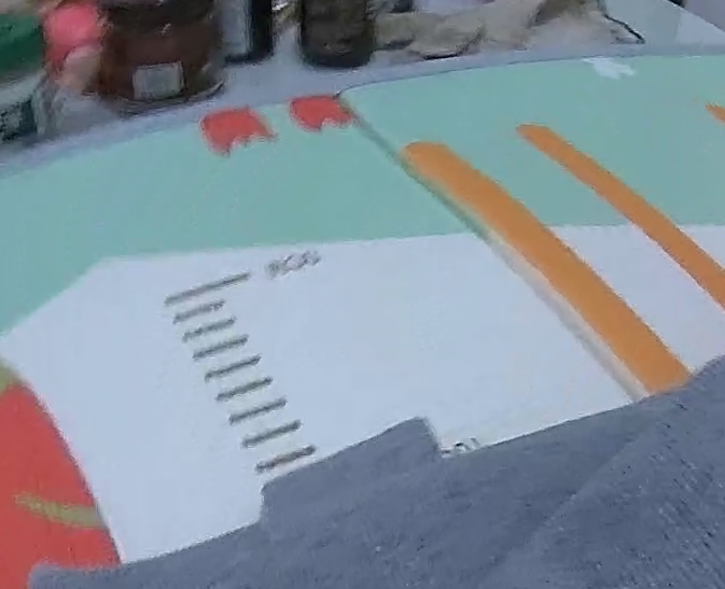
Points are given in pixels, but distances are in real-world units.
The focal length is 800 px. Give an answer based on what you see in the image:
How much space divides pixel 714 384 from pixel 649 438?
2.7 cm

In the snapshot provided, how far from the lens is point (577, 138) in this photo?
0.417 metres

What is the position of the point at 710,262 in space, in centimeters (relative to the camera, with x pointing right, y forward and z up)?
(15.4, 33.7, 2.1)

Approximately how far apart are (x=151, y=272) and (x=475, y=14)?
343mm

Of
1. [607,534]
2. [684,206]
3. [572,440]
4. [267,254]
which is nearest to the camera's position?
[607,534]

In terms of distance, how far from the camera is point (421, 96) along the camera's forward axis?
17.37 inches

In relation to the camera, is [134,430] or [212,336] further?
[212,336]

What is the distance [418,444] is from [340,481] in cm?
2.3

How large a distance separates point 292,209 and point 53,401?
13.6cm

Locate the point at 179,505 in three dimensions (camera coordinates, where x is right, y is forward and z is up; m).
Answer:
(-0.055, 0.229, -0.062)

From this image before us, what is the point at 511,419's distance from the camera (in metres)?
0.258

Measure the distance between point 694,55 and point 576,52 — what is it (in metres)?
0.108

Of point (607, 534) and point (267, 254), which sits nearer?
point (607, 534)

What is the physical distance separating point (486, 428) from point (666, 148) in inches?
9.63

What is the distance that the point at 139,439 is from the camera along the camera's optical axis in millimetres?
248

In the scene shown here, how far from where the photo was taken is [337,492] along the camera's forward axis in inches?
7.89

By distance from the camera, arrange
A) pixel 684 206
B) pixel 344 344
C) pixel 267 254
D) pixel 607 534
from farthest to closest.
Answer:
pixel 684 206 > pixel 267 254 > pixel 344 344 > pixel 607 534

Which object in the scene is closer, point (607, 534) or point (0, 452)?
point (607, 534)

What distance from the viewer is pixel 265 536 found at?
18.4 cm

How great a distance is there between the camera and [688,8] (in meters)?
1.698

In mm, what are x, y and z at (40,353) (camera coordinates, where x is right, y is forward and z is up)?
(-118, 280, -18)

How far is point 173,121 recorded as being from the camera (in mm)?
407

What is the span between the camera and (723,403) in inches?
7.40
